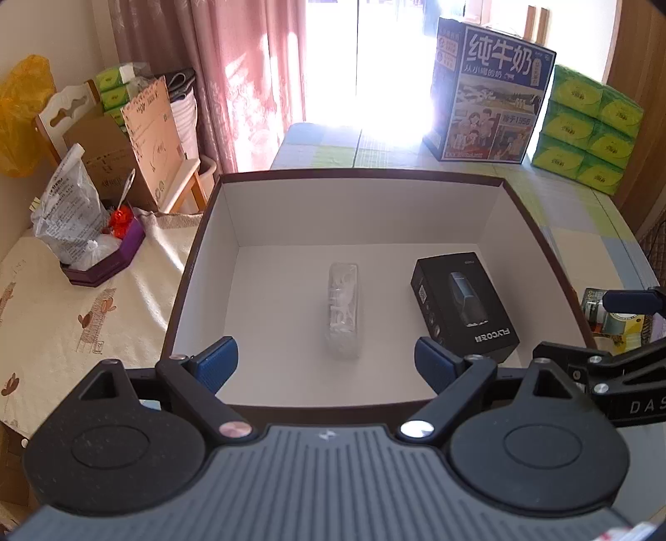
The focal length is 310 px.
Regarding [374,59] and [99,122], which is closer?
[99,122]

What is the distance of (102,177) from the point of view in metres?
0.80

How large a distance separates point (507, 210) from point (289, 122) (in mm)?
1356

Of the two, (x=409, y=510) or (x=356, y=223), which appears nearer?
(x=409, y=510)

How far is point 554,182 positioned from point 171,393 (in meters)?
0.74

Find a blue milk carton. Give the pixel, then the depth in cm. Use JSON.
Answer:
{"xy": [491, 100], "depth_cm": 44.6}

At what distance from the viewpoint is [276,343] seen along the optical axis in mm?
312

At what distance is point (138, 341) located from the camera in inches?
23.48

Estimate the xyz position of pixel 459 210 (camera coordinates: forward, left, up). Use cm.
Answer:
(36.0, -16.6, 6.6)

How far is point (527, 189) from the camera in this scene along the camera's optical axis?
50.4 cm

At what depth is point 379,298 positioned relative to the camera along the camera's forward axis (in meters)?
0.35

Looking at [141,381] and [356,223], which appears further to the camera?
[356,223]

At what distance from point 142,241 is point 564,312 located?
96.8cm

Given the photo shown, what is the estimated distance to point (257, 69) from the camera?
125.4cm

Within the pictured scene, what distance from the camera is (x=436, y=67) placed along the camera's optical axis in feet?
1.51

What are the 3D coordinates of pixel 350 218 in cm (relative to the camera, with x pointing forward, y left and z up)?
(36.7, -2.8, 5.4)

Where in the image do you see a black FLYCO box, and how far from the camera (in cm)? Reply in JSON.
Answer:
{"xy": [464, 306], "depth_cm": 29.0}

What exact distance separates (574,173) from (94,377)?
0.82m

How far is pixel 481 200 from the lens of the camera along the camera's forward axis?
1.134ft
